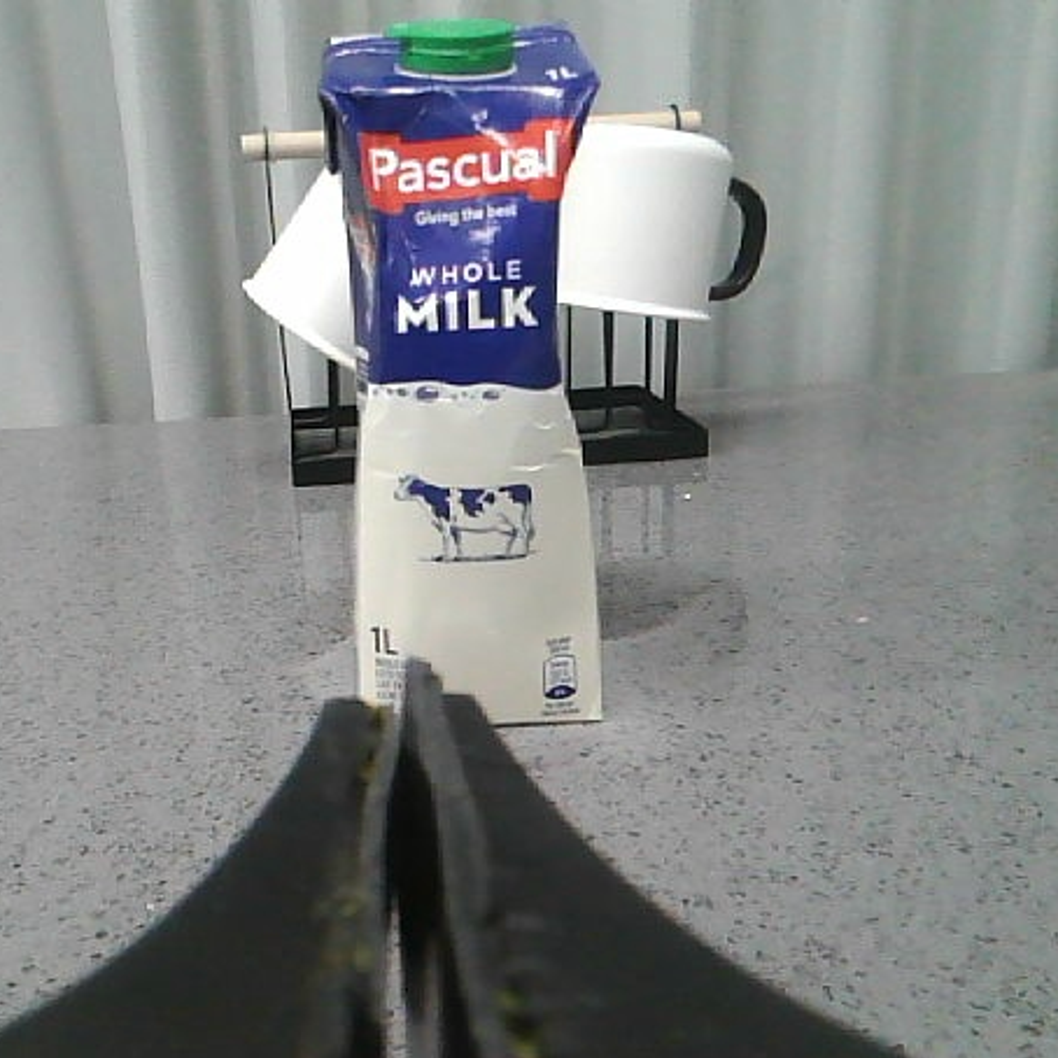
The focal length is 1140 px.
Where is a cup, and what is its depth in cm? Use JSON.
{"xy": [644, 187], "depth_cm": 54.7}
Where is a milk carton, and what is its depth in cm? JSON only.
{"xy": [453, 115], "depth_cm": 29.1}
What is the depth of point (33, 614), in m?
0.458
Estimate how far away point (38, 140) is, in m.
0.727
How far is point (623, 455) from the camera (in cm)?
62.1
